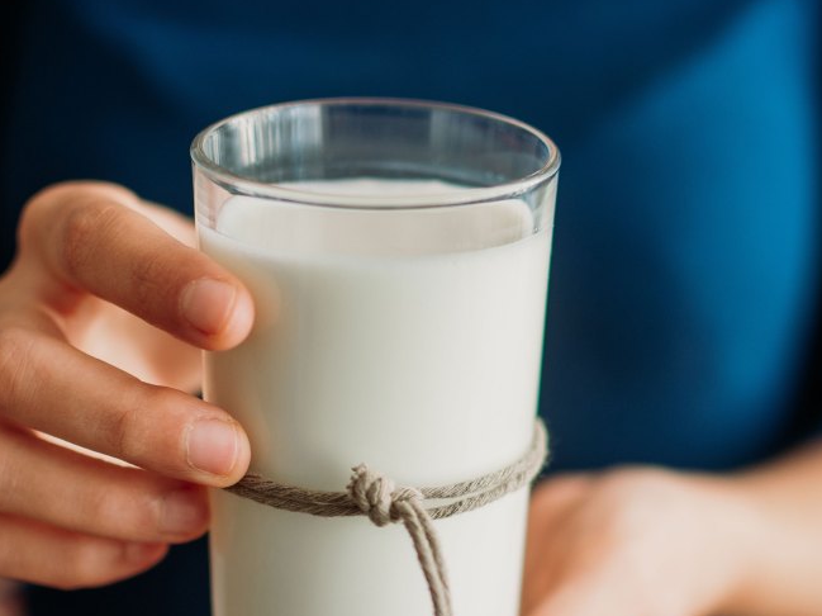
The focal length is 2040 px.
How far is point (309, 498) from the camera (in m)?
0.401
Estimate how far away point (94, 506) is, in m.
0.409
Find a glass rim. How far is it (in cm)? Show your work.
Position in the image: (374, 200)
Edges: (189, 157), (560, 160)
Size in the image = sqrt((560 - 189)**2 + (160 - 157)**2) = 371 px
Physical size ~ 6.9 cm
Depth = focal length * physical size / size in the image = 2040 * 6.9 / 371 = 37.9 cm
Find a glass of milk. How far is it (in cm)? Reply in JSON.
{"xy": [380, 392], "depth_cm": 39.2}
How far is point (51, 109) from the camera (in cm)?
54.1
